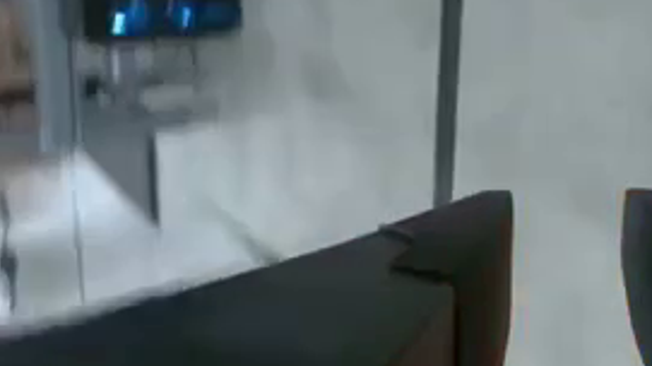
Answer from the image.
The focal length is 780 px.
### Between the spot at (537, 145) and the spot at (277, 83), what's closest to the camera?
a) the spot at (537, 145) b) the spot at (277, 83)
a) the spot at (537, 145)

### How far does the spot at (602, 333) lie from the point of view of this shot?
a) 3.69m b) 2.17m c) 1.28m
c) 1.28m

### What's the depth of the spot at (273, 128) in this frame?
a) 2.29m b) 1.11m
a) 2.29m

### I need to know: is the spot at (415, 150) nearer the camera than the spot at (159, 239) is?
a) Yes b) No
a) Yes

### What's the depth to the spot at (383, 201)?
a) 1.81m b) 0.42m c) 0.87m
a) 1.81m

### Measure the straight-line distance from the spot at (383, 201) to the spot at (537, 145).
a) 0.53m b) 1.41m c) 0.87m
a) 0.53m

